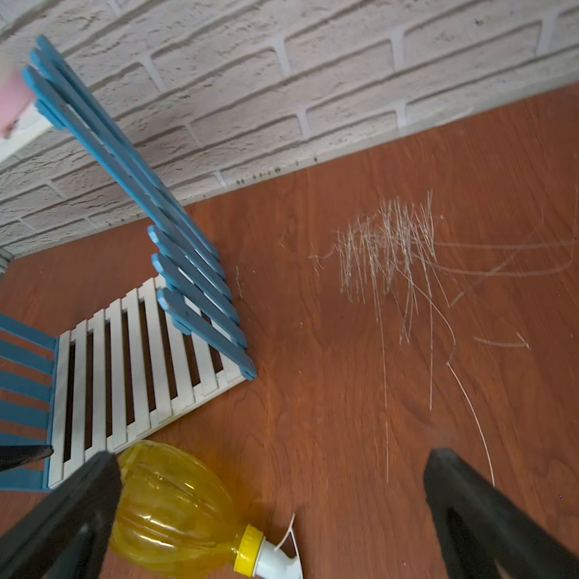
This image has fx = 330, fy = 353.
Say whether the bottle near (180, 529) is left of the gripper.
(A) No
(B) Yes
B
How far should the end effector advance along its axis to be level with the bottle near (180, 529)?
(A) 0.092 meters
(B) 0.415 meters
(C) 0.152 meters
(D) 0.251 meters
A
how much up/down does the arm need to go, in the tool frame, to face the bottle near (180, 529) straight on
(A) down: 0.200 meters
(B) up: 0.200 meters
A
